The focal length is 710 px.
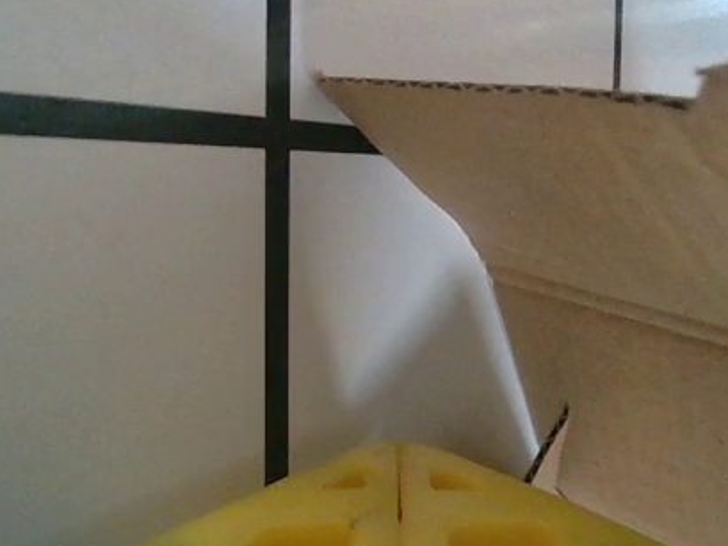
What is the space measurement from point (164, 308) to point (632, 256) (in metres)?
0.055

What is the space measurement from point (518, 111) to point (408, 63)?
40 millimetres

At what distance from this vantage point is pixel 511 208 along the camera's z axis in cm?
9.1

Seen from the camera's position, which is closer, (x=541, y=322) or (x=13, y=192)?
(x=13, y=192)

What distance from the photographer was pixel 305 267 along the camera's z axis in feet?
0.309

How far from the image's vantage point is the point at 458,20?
11.3 cm

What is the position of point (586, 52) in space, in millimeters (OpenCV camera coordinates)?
(48, -47, 146)

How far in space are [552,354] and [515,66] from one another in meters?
0.053

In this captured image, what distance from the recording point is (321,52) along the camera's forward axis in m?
0.092

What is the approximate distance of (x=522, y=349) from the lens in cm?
12.0

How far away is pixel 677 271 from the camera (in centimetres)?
8.0

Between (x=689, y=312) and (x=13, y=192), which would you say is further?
(x=689, y=312)

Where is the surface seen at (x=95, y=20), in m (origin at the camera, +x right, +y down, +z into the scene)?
(-0.027, -0.026, 0.070)

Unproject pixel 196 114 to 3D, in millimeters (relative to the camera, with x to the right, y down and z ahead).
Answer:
(-19, -18, 80)

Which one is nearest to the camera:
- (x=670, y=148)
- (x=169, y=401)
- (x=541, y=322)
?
(x=670, y=148)

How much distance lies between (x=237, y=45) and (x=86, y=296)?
0.034 m

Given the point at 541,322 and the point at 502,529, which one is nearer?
the point at 502,529

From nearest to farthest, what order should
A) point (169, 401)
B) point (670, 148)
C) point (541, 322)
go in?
point (670, 148) < point (169, 401) < point (541, 322)

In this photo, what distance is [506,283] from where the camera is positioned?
0.372 feet

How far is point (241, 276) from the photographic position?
3.42 inches

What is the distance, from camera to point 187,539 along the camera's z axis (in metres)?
0.069

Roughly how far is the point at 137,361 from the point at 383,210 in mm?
43
